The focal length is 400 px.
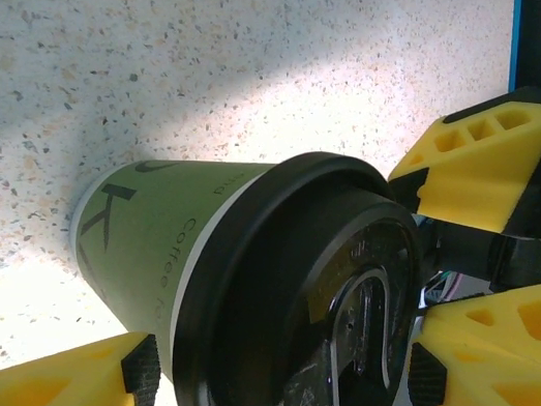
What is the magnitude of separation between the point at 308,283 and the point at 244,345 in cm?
1.9

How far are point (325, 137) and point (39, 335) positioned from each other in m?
0.20

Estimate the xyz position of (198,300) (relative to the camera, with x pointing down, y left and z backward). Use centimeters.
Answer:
(2.1, 1.5, -8.5)

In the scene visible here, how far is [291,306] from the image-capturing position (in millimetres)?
81

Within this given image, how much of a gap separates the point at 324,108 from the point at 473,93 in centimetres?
28.8

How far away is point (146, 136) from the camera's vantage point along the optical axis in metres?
0.18

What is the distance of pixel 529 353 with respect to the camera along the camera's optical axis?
3.70 inches

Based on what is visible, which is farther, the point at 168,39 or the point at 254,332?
the point at 168,39

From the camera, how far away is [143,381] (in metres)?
0.09

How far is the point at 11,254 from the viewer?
0.502 feet

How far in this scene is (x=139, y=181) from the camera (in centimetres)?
14.2

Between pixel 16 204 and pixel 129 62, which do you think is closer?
pixel 16 204

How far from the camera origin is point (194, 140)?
0.20m

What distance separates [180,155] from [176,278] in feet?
0.37

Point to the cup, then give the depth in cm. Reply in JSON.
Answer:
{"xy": [151, 259], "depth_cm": 10.8}

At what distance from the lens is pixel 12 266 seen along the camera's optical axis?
0.15m

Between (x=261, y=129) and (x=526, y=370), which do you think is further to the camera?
(x=261, y=129)

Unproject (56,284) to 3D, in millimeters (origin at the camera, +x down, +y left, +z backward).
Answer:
(34, 89, -167)
